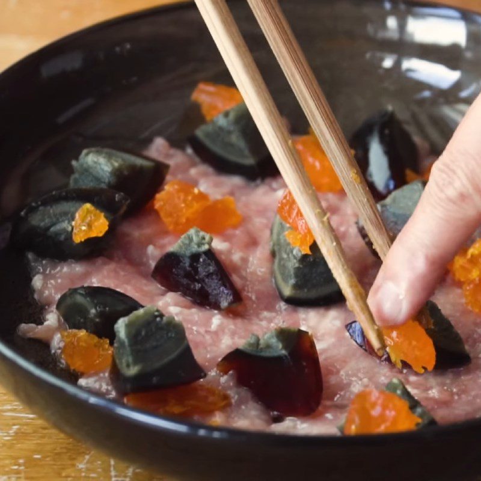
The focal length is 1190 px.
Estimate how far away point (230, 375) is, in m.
0.33
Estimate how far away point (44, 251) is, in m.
0.37
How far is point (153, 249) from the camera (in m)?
0.38
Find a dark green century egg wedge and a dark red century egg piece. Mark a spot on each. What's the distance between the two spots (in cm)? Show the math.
Dark green century egg wedge: at (438, 337), depth ≈ 33.6 cm
Dark red century egg piece: at (279, 371), depth ≈ 31.9 cm
Offset across the image ≈ 4.6 cm
Depth offset = 33.6 - 31.9 = 1.7 cm
Distance = √(offset across the image² + depth offset²) = √(4.6² + 1.7²) = 4.9 cm
